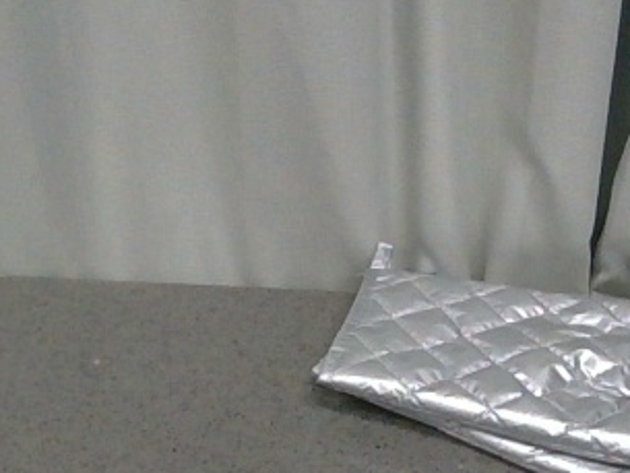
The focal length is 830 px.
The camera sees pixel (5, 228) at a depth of 64cm.
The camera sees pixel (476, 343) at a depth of 53cm.
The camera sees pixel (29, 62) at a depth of 59cm.
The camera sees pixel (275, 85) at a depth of 59cm.
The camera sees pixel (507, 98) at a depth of 59cm.
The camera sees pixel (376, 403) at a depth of 50cm.
